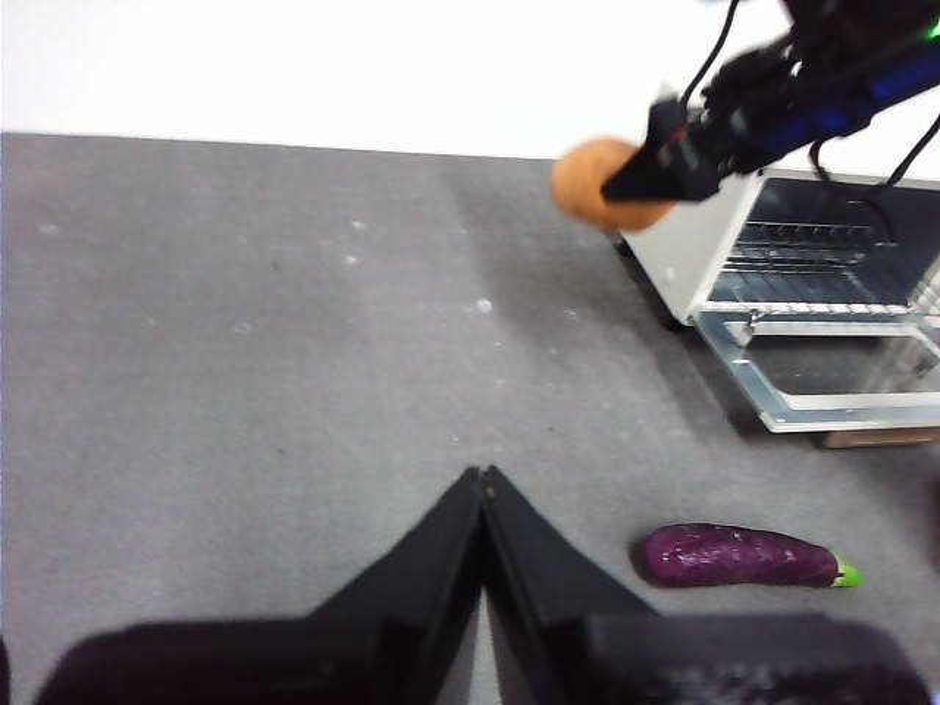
- If I flick the eggplant sideways toward whichever left-or-right border of the image is farthest, does it go right or left?
= left
- Measured horizontally, which side edge of the photo is a shorter distance from the eggplant: right or left?
= right
